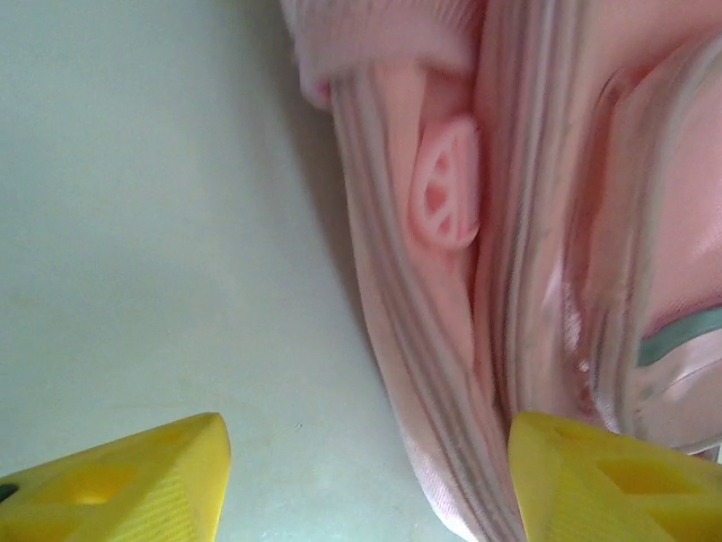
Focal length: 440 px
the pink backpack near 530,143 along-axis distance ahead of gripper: 5 centimetres
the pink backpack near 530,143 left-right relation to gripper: right
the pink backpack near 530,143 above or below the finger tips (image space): above
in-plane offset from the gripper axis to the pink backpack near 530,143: 4 centimetres to the right, then 5 centimetres up
